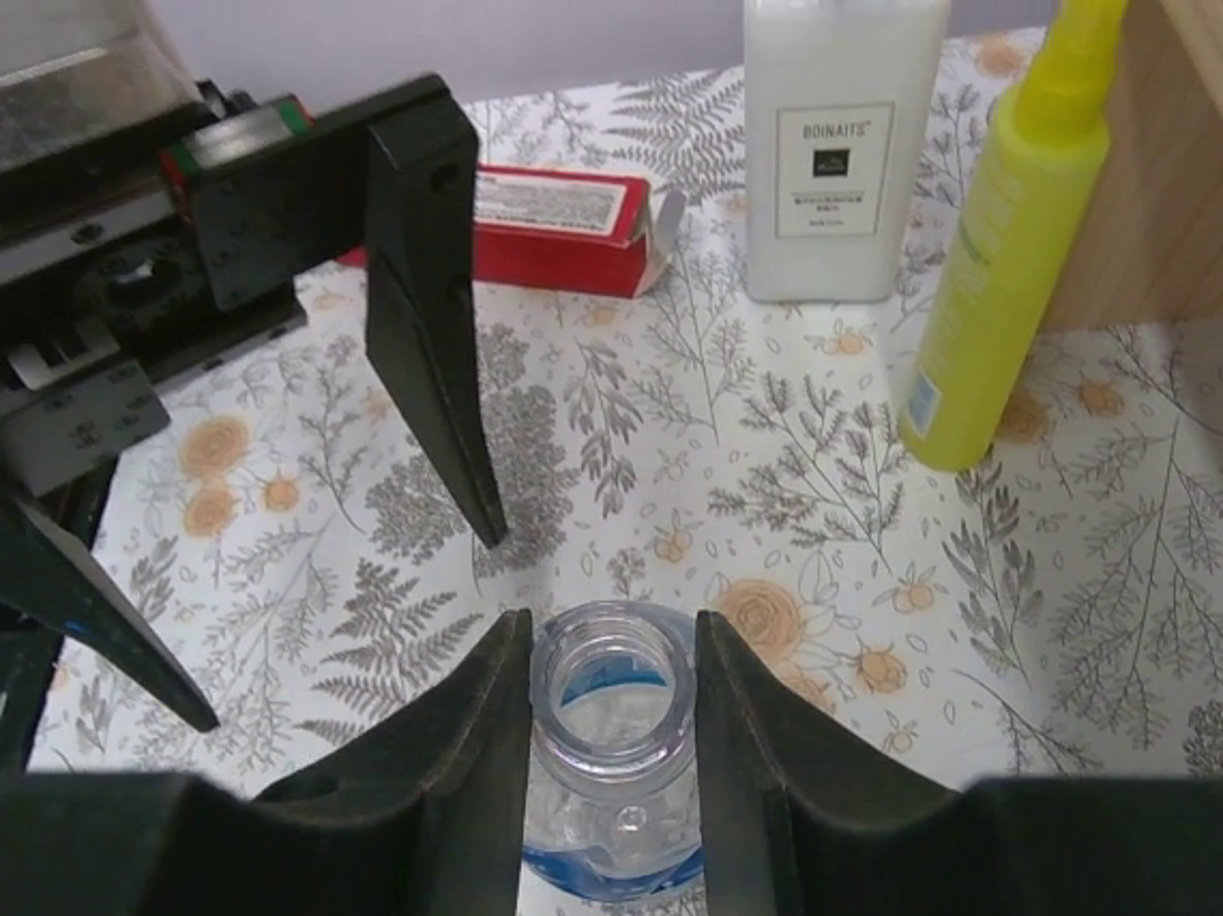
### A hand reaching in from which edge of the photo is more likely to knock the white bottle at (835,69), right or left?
Right.

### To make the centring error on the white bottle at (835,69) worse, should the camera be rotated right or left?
Left.

